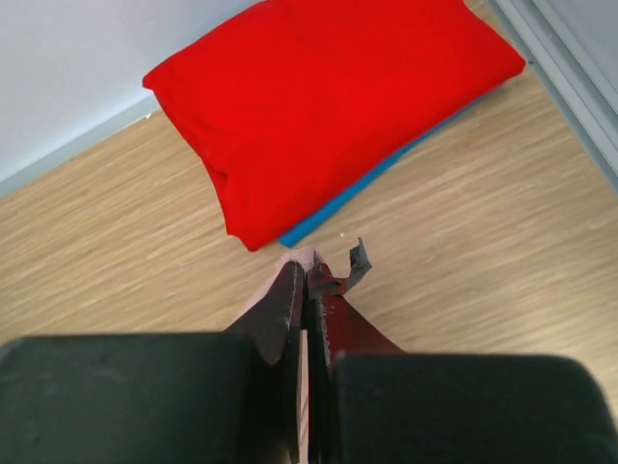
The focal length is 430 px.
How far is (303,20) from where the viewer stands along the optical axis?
0.344 m

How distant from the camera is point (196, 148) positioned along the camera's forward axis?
367 millimetres

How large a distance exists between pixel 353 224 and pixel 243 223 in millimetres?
86

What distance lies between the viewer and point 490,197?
0.307 meters

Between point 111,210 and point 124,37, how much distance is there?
0.167 meters

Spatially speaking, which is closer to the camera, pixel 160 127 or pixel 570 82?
pixel 570 82

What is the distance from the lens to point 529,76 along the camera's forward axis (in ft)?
1.047

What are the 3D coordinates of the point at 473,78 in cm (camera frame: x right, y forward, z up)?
(11.2, 28.5, 10.4)

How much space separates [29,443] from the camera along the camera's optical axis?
30 millimetres

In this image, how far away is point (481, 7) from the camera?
1.149 feet

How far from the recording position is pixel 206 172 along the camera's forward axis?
1.320 feet

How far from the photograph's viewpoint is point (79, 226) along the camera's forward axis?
0.441 meters

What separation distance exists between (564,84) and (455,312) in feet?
0.651

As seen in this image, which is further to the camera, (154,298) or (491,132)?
(154,298)

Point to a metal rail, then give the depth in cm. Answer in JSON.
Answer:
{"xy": [574, 69], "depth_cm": 32.8}

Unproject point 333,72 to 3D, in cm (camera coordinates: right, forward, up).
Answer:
(1.9, 32.1, 12.1)

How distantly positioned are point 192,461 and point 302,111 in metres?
0.314

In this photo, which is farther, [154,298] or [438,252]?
[154,298]
